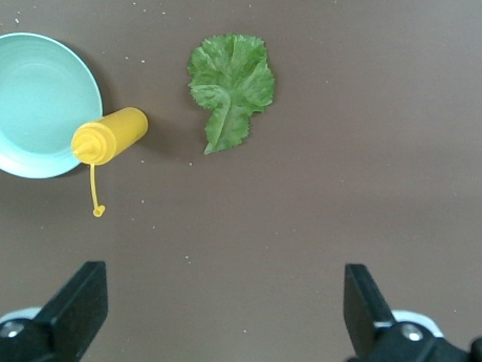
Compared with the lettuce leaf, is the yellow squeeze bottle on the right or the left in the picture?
left
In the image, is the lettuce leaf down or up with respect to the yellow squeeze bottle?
up
